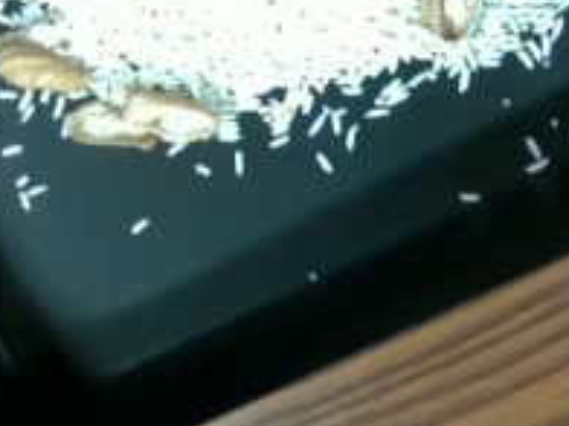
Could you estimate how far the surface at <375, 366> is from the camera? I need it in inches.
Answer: 11.0 in from the camera.
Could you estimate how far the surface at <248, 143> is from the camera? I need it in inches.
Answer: 10.2 in from the camera.
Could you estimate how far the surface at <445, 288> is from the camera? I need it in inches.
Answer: 9.6 in from the camera.
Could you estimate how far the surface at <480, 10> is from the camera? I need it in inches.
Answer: 9.5 in from the camera.
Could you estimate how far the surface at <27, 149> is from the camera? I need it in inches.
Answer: 10.4 in from the camera.
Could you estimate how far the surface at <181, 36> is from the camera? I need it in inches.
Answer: 9.9 in from the camera.
